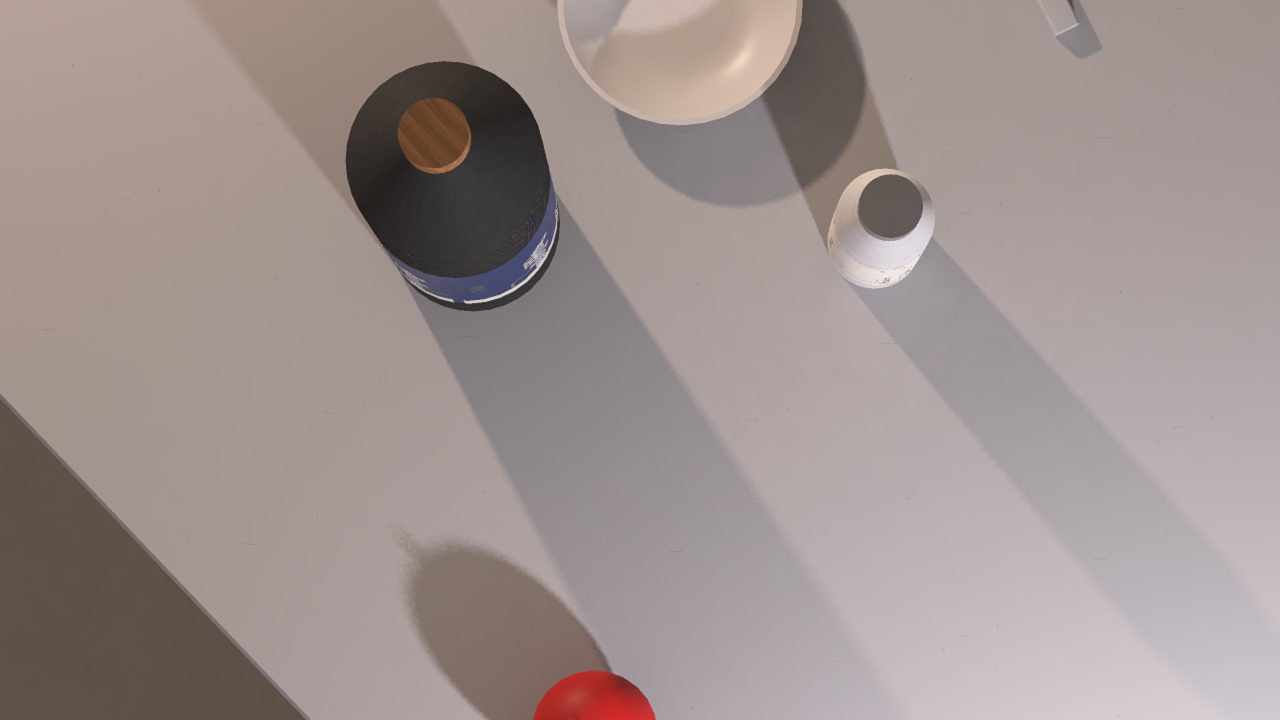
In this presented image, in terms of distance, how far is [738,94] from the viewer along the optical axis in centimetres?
182.6

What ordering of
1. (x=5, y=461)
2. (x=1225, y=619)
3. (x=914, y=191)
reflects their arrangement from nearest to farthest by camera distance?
(x=914, y=191), (x=1225, y=619), (x=5, y=461)

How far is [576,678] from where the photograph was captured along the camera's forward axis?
5.833 feet

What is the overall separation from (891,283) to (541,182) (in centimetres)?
27.8

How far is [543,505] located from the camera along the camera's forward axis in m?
1.827

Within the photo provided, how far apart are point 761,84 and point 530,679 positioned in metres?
0.319

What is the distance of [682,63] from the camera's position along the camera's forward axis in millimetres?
1842

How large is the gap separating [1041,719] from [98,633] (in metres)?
1.040

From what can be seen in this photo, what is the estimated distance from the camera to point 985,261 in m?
1.836

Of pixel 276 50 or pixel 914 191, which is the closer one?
pixel 914 191

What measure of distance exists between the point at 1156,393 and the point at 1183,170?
0.374ft

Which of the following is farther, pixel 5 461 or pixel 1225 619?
pixel 5 461

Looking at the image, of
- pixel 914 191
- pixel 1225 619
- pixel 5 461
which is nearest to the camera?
pixel 914 191

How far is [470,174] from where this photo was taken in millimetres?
1560

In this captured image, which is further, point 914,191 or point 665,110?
point 665,110

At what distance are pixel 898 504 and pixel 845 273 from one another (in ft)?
0.391

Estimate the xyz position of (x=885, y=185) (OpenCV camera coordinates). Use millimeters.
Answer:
(115, -81, 1699)

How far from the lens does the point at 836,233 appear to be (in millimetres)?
1754

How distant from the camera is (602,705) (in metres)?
1.763

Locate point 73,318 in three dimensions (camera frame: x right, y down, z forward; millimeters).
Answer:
(-286, -21, 1837)

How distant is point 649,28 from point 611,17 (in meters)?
0.020

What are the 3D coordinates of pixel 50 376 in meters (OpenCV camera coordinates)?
(-0.297, 0.008, 1.835)

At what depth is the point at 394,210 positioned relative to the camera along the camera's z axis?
1.585 meters
